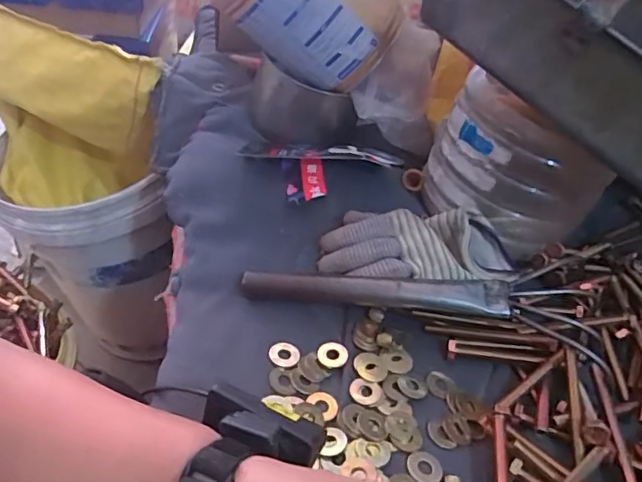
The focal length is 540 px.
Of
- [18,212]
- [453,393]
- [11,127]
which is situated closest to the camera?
[453,393]

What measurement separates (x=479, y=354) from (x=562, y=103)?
8.33 inches

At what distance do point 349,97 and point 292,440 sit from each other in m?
0.385

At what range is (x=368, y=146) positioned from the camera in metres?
0.621

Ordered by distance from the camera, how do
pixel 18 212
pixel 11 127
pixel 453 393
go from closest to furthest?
1. pixel 453 393
2. pixel 18 212
3. pixel 11 127

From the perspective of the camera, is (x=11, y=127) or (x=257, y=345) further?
(x=11, y=127)

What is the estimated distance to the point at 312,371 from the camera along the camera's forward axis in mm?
427

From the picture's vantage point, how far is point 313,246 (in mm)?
504

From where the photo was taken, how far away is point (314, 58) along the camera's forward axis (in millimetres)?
542

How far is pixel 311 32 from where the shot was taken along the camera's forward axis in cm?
52.1

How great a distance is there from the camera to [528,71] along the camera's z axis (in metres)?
0.427

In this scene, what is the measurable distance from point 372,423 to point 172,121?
1.435 ft

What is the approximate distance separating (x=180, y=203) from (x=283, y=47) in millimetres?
188

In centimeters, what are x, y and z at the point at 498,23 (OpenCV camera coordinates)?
(13.8, -17.0, 42.7)

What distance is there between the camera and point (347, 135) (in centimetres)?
62.1

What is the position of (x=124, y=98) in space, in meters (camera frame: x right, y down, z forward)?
(-0.251, -0.182, 0.679)

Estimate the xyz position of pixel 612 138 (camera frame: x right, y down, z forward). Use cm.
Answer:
(22.2, -7.8, 42.0)

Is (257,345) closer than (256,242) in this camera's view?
Yes

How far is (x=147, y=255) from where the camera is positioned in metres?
0.748

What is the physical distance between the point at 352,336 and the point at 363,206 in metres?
0.140

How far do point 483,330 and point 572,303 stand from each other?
0.323 feet

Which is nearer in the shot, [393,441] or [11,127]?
[393,441]

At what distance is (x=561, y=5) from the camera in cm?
39.7
